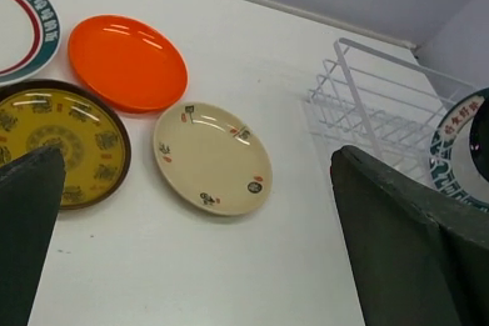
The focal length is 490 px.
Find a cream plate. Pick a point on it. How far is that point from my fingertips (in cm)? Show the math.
Where the fingertips would meet: at (196, 154), depth ≈ 14.9 cm
Cream plate: at (210, 156), depth ≈ 57.0 cm
Forward = object depth − fingertip depth = 57.0 − 14.9 = 42.1 cm
Right of the fingertips ≈ -0.1 cm
Down from the fingertips ≈ 4.9 cm
Distance = √(forward² + right² + down²) = √(42.1² + (-0.1)² + 4.9²) = 42.4 cm
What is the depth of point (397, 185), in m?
0.106
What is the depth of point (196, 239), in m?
0.493
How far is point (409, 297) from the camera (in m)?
0.094
